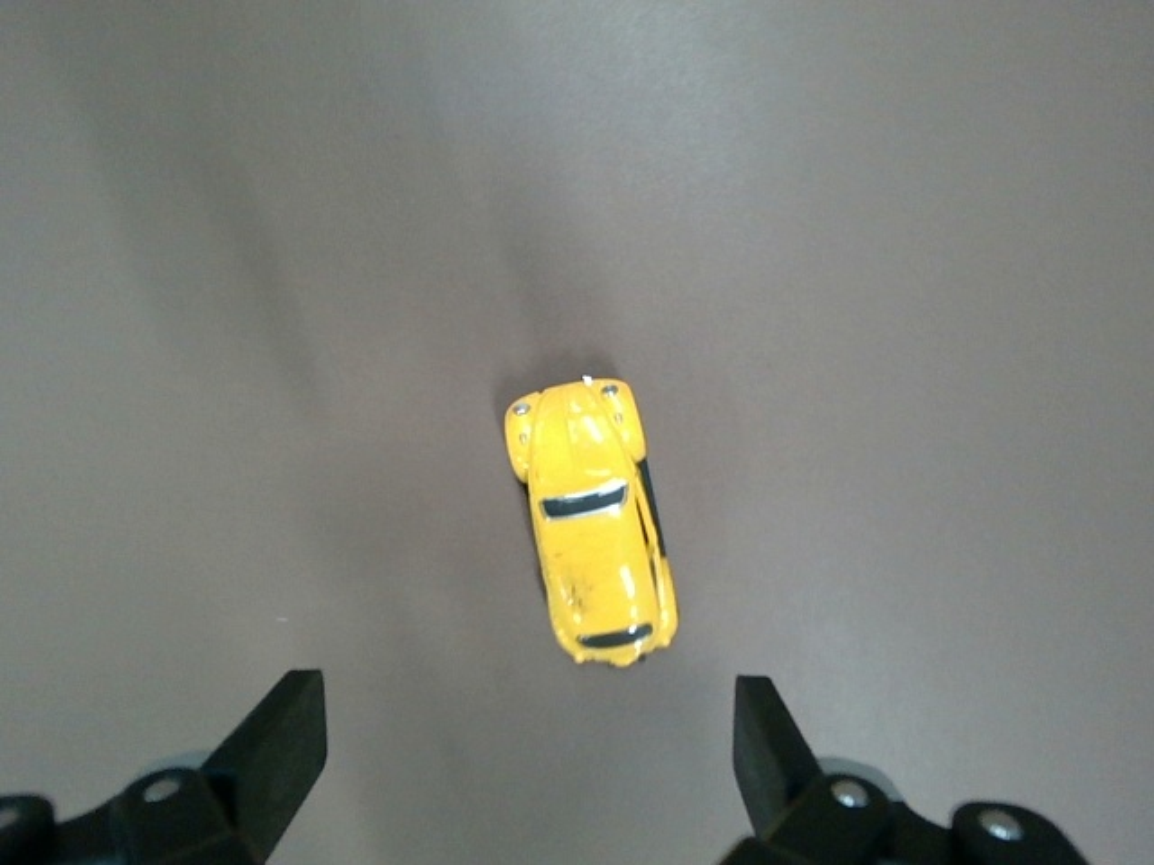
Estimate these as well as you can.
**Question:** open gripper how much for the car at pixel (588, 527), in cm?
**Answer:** Best guess: 4.3 cm.

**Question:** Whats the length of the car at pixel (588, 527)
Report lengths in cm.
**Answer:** Looks like 10.4 cm.

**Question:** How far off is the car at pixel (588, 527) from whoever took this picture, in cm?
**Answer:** That's 22.9 cm.

